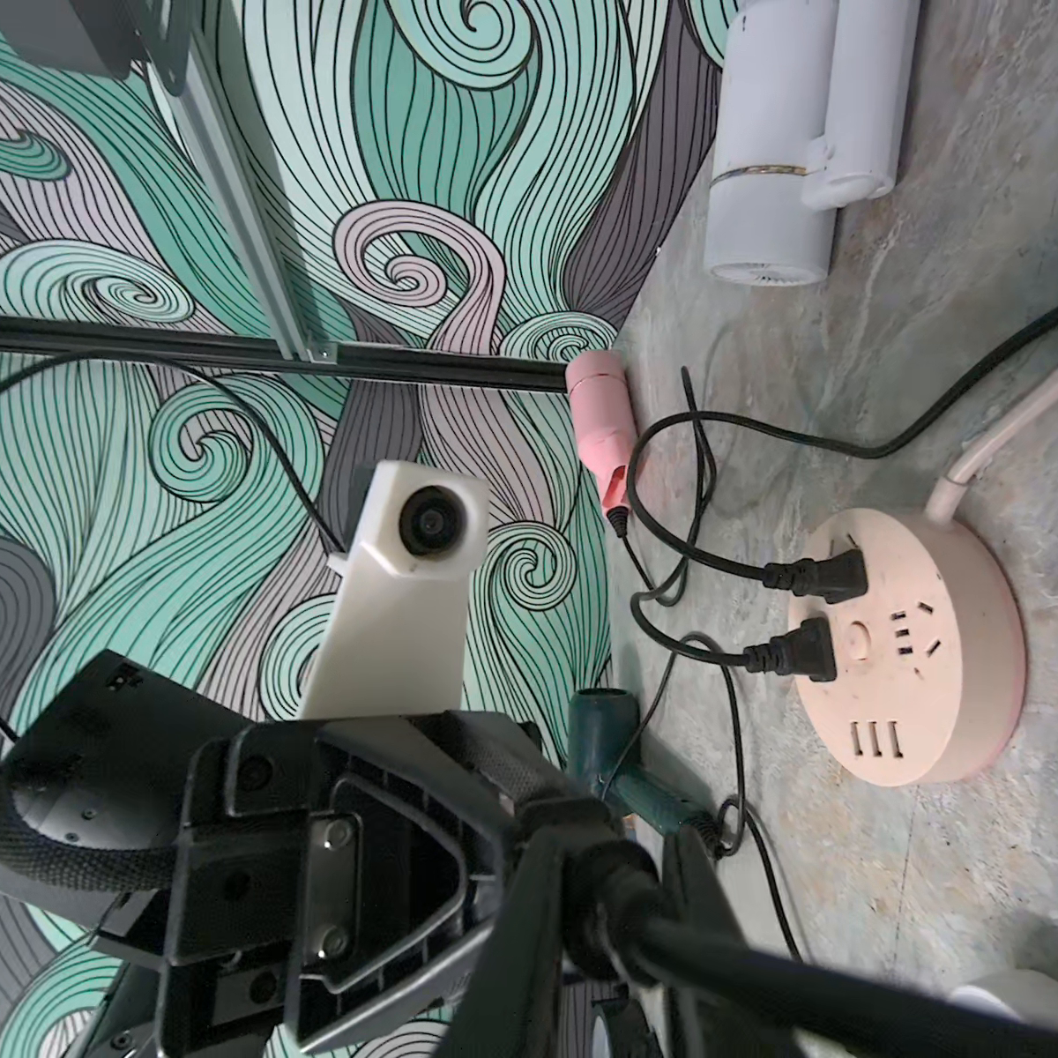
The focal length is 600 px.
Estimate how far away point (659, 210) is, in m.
0.577
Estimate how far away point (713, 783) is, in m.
0.441
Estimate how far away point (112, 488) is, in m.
0.673
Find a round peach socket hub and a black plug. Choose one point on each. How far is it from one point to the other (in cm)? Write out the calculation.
Round peach socket hub: at (918, 711), depth ≈ 22.2 cm
Black plug: at (835, 578), depth ≈ 25.5 cm
Difference in the image plane ≈ 4.7 cm
Depth difference = 25.5 - 22.2 = 3.3 cm
Distance = sqrt(difference in the image plane^2 + depth difference^2) = sqrt(4.7^2 + 3.3^2) = 5.7 cm
